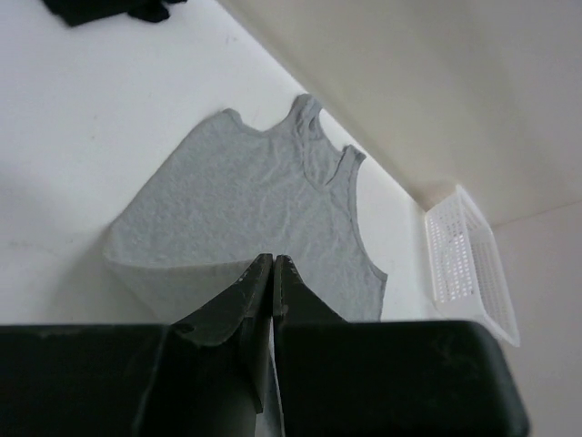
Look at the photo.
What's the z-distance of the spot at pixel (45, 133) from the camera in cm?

30.8 cm

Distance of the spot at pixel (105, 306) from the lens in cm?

29.6 cm

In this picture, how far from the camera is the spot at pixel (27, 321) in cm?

25.6 cm

